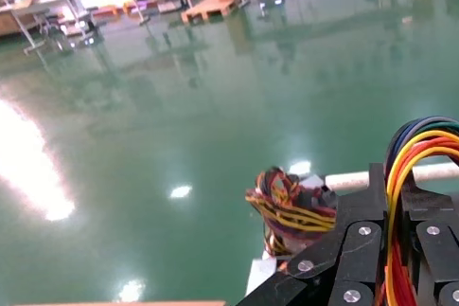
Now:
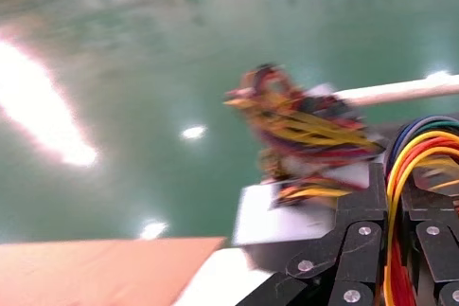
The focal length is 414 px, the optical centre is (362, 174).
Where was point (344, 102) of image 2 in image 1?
[331, 192]
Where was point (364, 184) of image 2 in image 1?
hidden
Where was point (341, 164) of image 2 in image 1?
hidden
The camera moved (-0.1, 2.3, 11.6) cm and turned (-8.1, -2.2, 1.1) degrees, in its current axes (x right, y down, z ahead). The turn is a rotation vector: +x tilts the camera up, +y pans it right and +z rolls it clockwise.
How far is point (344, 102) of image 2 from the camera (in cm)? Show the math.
In image 1: (331, 192)
Lens distortion: small
Without the rotation = (331, 192) rotated by (8.1, 2.2, -1.1) degrees = (347, 134)
Disparity in y = 134 - 102 = 32 px
Pixels from centre = 134 - 174 = -40 px
Depth = (focal length · move down - pixels from centre · move ahead) / disparity = (414 · 2.3 - (-40) · 11.6) / 32 = (952.2 - (-464)) / 32 = 1416.2 / 32 = 44.3 cm
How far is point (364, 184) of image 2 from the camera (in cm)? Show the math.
In image 1: hidden, so can't triangulate
Estimated depth ≈ 37.3 cm
